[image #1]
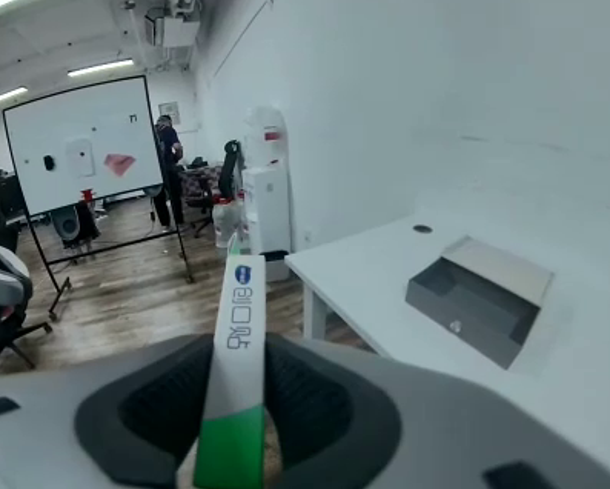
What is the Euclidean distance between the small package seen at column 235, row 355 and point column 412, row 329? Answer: approx. 0.406 m
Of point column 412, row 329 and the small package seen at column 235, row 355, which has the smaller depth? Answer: the small package seen at column 235, row 355
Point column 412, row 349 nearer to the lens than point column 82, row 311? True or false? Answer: true
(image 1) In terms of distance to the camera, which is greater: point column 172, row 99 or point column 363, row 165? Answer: point column 172, row 99
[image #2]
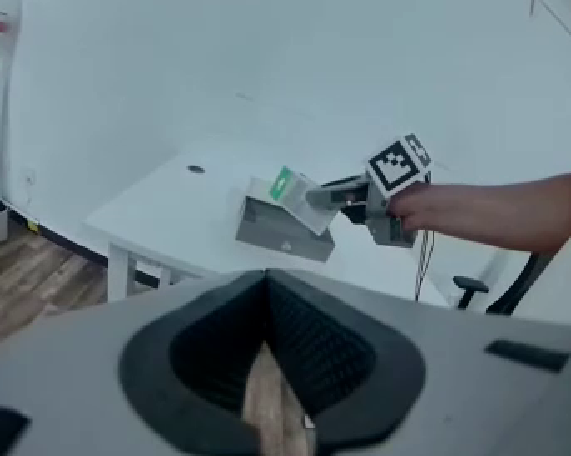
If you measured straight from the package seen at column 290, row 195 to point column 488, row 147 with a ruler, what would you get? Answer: approx. 1.149 m
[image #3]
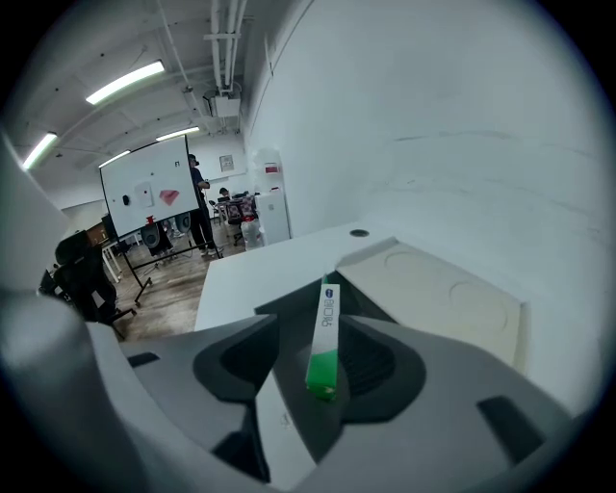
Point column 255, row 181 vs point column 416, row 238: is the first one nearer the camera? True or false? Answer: false
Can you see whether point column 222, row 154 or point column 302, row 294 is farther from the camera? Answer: point column 222, row 154
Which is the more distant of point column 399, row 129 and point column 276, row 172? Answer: point column 276, row 172
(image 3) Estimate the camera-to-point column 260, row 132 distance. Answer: approx. 1.742 m
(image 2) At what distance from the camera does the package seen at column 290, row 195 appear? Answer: approx. 0.454 m
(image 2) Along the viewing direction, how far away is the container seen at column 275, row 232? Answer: approx. 0.579 m
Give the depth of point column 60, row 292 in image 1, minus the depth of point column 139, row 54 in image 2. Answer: 0.536 m
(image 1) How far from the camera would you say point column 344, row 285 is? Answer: approx. 0.543 m
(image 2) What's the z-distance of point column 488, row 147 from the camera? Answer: approx. 1.002 m
